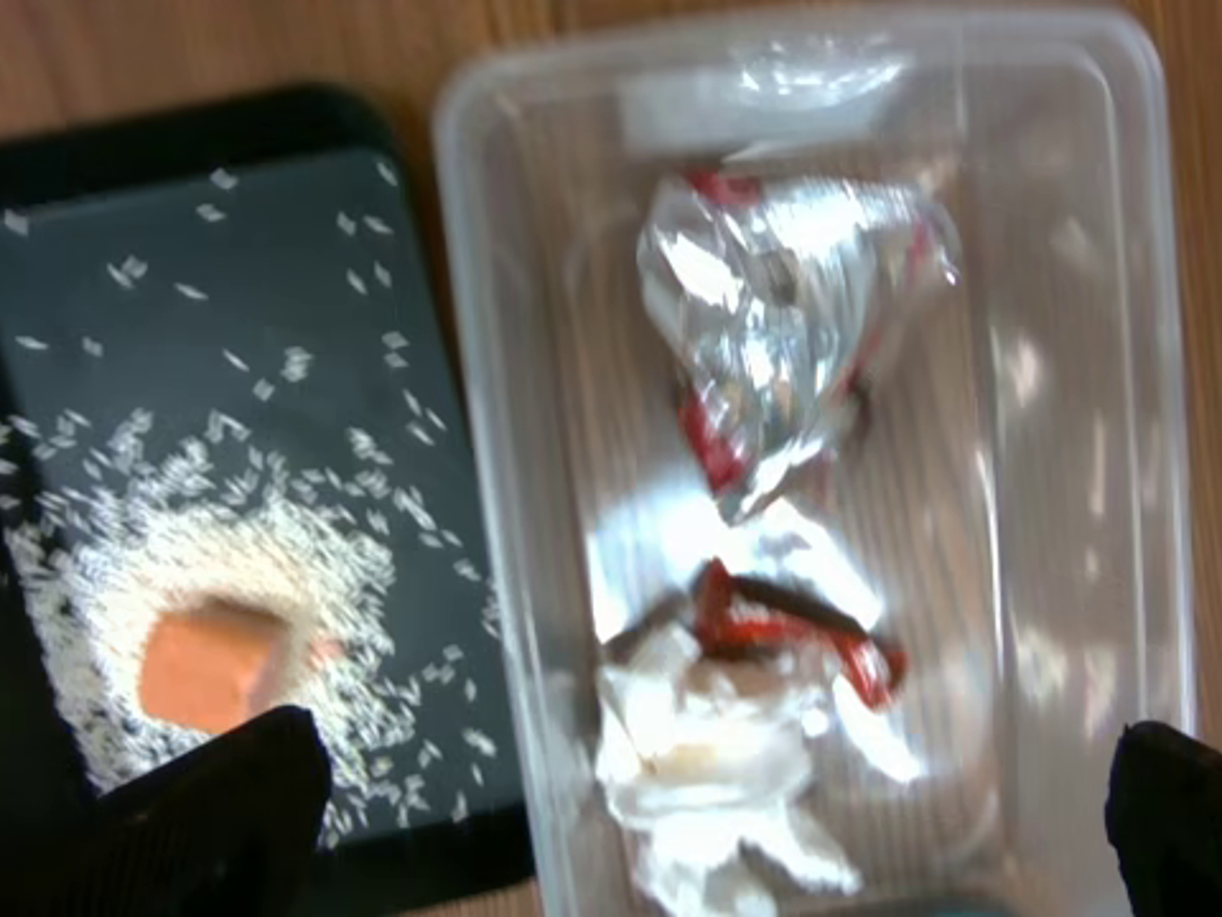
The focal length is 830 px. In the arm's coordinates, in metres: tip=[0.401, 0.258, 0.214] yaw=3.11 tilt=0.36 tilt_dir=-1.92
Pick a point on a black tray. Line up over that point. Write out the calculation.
Black tray: pixel (103, 189)
Where the gripper would land: (649, 486)
Offset right in the image ≈ -0.185 m
Offset up in the image ≈ 0.103 m
Image right, in the arm's axes = (cos(yaw), sin(yaw)) = (cos(3.11), sin(3.11)) = (-1.000, 0.032)
Image up, in the arm's axes = (-sin(yaw), cos(yaw)) = (-0.032, -1.000)
Move = offset right * image right + offset up * image up = -0.185 * (-1.000, 0.032) + 0.103 * (-0.032, -1.000) = (0.182, -0.109) m
New position = tip + move = (0.401, 0.258) + (0.182, -0.109) = (0.583, 0.149) m
Distance to move = sqrt(0.182^2 + (-0.109)^2) = 0.212 m
Already lined up (within 0.02 m)? 0.212 >= 0.02, so no
